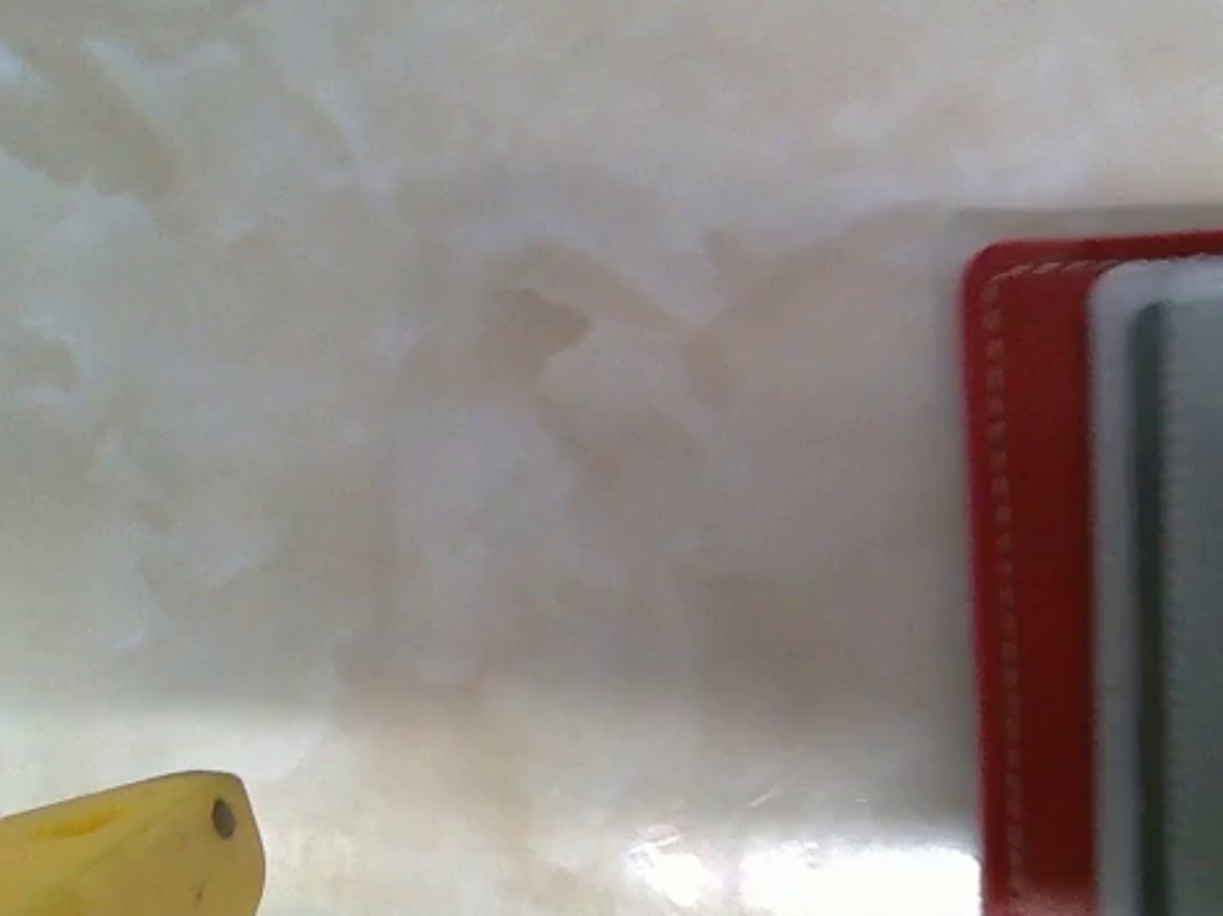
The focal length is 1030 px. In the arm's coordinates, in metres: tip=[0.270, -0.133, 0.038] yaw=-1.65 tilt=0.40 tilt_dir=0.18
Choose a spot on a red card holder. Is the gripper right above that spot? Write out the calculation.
Red card holder: pixel (1023, 287)
Spot straight below the gripper: (789, 731)
Error right in the picture ~ 0.025 m
Error up in the picture ~ 0.051 m
Picture right, in the arm's axes = (cos(yaw), sin(yaw)) = (cos(-1.65), sin(-1.65)) = (-0.079, -0.997)
Picture up, in the arm's axes = (-sin(yaw), cos(yaw)) = (0.997, -0.079)
Move = error right * picture right + error up * picture up = 0.025 * (-0.079, -0.997) + 0.051 * (0.997, -0.079) = (0.049, -0.029) m
Goal = tip + move = (0.270, -0.133) + (0.049, -0.029) = (0.319, -0.162) m
Length of the move = sqrt(0.049**2 + (-0.029)**2) = 0.057 m
Lined up (within 0.02 m)? 0.057 >= 0.02, so no
